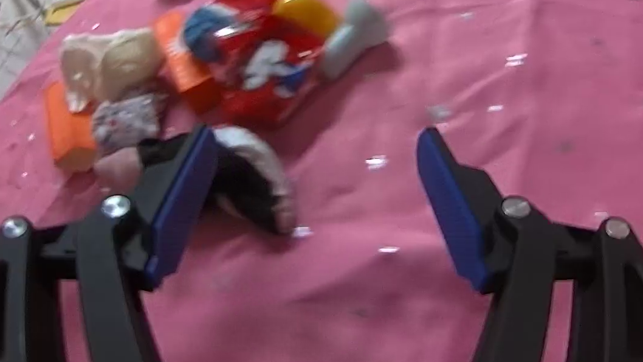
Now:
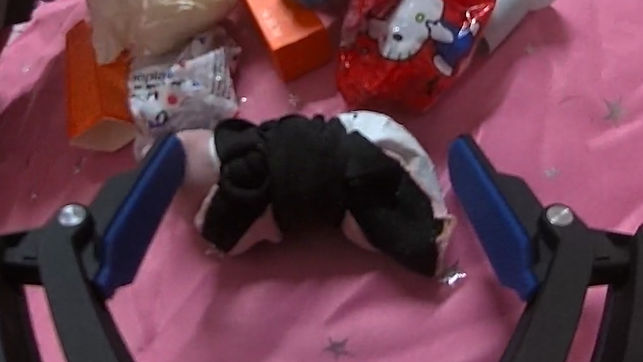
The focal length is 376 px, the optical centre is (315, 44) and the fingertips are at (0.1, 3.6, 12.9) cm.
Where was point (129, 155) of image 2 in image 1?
[93, 173]
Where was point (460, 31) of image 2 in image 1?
[295, 67]
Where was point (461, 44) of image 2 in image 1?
[298, 76]
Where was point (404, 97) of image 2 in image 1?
[261, 116]
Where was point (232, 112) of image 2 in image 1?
[153, 134]
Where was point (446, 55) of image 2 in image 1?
[287, 84]
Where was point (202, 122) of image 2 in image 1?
[133, 142]
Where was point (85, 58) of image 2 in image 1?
[61, 107]
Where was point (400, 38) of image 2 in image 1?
[253, 76]
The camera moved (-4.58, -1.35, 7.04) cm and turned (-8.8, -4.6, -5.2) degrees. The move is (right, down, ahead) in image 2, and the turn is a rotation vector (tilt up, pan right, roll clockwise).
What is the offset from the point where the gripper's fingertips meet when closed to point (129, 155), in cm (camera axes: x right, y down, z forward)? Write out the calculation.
Match in image 1: (93, 173)
Lens distortion: too large to triangulate
Estimated depth ≈ 15.9 cm
Right of the camera ≈ -8.9 cm
Down from the camera ≈ 5.3 cm
Offset = (right, down, depth) - fingertips = (-8.9, 5.3, 15.9) - (0.1, 3.6, 12.9) = (-9.0, 1.7, 3.0) cm
Between the fingers? no
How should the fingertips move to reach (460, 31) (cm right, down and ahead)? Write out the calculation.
Match in image 1: (295, 67)
Lens distortion: small
With the camera's turn undone = (295, 67) rotated by (8.8, 4.6, 5.2) degrees = (326, 9)
Shift in x = 326 - 460 = -134 px
Pixels from centre = 326 - 315 = 11 px
Depth = (focal length · move right - pixels from centre · move ahead) / shift = (376 · (-4.58) - 11 · 7.04) / (-134) = (-1722.08 - 77.44) / (-134) = -1799.52 / (-134) = 13.4 cm
Right of the camera ≈ 5.5 cm
Down from the camera ≈ -0.5 cm
Offset = (right, down, depth) - fingertips = (5.5, -0.5, 13.4) - (0.1, 3.6, 12.9) = (5.4, -4.1, 0.5) cm
Between the fingers? no
